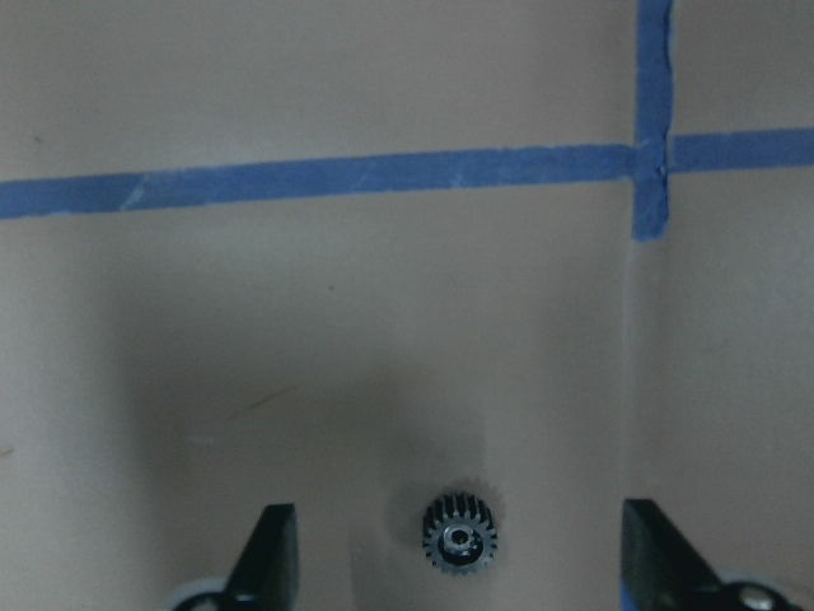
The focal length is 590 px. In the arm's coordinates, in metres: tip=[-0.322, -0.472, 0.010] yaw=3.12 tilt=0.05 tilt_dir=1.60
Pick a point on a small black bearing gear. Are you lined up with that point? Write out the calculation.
Small black bearing gear: pixel (459, 533)
Spot straight below the gripper: (451, 487)
Gap right in the image ~ 0.002 m
Gap up in the image ~ -0.013 m
Image right, in the arm's axes = (cos(yaw), sin(yaw)) = (cos(3.12), sin(3.12)) = (-1.000, 0.022)
Image up, in the arm's axes = (-sin(yaw), cos(yaw)) = (-0.022, -1.000)
Move = gap right * image right + gap up * image up = 0.002 * (-1.000, 0.022) + (-0.013) * (-0.022, -1.000) = (-0.002, 0.013) m
New position = tip + move = (-0.322, -0.472) + (-0.002, 0.013) = (-0.324, -0.459) m
Length of the move = sqrt((-0.002)**2 + 0.013**2) = 0.013 m
Lined up (within 0.02 m)? 0.013 < 0.02, so yes
